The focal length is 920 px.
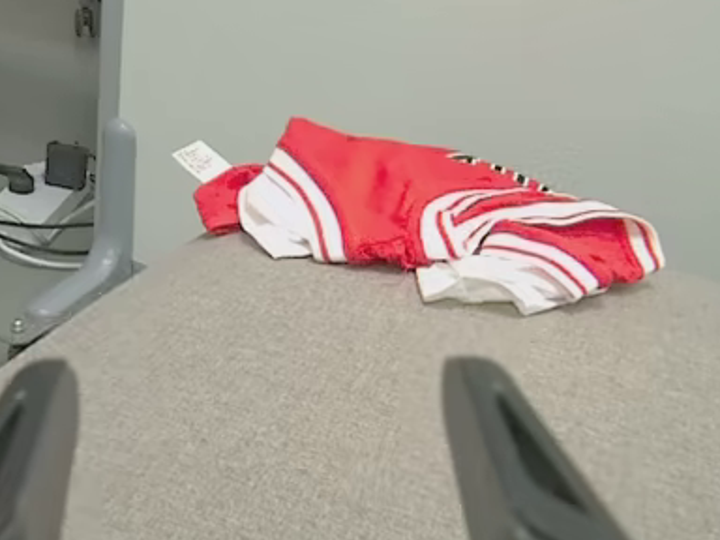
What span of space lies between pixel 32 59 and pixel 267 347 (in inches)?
76.12

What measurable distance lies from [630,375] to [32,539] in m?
0.355

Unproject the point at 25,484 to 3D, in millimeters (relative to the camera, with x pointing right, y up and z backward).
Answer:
(-30, -19, -79)

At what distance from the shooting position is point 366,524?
0.297 m

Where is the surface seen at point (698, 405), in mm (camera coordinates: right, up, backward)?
(137, -56, -386)

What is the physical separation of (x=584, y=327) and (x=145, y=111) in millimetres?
681

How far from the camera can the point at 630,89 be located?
802 mm

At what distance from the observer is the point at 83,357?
384 millimetres

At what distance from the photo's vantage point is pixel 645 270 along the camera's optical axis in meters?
0.496

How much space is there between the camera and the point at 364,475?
320 mm

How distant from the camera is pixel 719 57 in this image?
76.9 cm

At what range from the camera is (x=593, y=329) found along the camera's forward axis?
17.35 inches

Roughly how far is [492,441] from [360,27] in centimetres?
81.4

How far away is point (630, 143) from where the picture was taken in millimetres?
819

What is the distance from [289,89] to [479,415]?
2.791ft

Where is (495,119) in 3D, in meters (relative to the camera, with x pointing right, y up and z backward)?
(0.121, 0.135, -0.854)

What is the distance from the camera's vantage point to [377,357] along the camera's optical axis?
393mm
